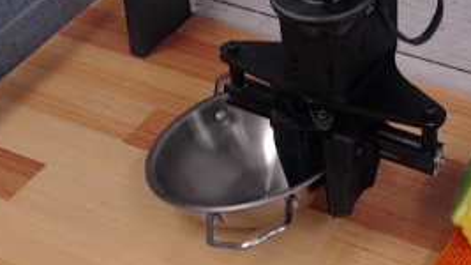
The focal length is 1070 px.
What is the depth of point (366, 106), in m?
0.422
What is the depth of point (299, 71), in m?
0.424
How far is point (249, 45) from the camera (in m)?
0.454
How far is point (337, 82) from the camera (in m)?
0.417
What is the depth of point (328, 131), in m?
0.449
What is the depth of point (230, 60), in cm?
44.8
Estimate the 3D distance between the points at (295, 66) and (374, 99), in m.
0.034
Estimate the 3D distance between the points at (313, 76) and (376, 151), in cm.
4.2
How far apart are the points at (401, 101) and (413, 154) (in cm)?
2.3
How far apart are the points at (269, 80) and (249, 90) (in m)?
0.025
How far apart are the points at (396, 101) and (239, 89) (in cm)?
7.7
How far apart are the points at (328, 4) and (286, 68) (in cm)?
4.1
